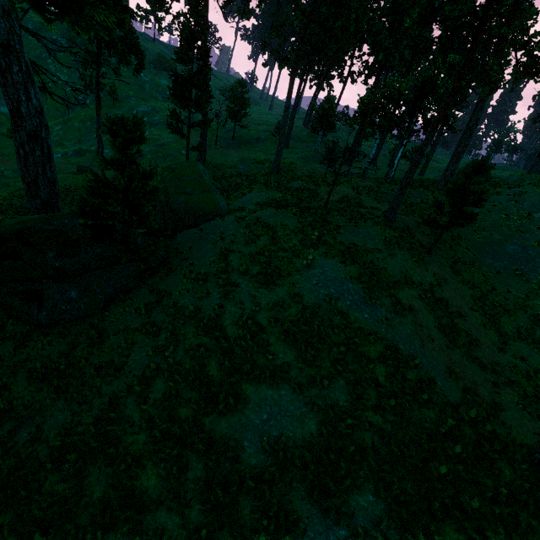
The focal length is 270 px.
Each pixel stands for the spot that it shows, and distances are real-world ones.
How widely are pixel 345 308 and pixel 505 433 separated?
739cm

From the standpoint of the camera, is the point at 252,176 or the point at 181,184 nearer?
the point at 181,184

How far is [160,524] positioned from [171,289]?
9283 millimetres

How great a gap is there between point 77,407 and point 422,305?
15203mm

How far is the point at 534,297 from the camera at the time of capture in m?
16.8

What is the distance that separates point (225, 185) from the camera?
29578 mm

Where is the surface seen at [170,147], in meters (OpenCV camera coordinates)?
(-14.80, -18.17, 39.97)

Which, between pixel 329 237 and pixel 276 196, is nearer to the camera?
pixel 329 237

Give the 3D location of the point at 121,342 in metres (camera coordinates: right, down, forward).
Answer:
(-6.37, 3.14, 11.61)

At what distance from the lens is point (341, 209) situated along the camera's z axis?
19.7m

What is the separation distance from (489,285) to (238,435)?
18196mm

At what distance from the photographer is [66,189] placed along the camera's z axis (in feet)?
101

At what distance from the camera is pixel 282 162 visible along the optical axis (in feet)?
119

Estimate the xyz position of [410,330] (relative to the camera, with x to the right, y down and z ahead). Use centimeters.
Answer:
(625, 268, 1202)

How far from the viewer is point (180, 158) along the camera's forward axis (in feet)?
124

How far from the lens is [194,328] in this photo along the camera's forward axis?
11594 millimetres

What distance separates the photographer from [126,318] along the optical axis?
43.1 ft

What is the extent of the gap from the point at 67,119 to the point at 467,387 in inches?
2480

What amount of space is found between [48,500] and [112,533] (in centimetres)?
223

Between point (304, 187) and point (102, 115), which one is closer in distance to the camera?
point (304, 187)

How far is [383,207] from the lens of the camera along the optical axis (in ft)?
76.4

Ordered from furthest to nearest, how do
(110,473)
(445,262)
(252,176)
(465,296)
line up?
(252,176) > (445,262) > (465,296) > (110,473)

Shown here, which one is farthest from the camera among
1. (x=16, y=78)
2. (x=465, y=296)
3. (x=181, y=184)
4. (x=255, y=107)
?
(x=255, y=107)
